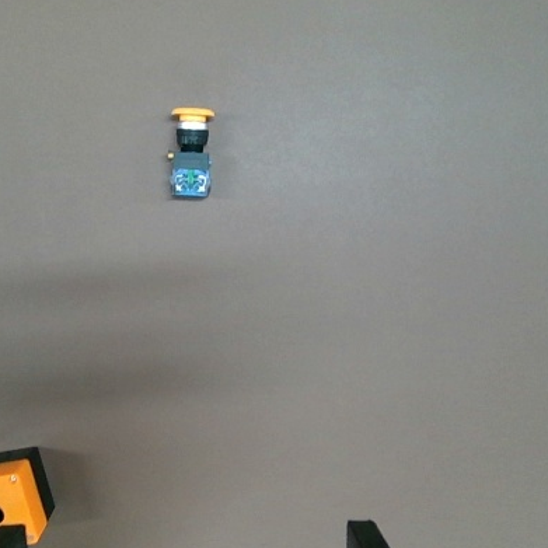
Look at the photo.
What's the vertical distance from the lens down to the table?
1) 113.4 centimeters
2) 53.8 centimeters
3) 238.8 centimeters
2
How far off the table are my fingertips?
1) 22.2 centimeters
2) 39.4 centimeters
2
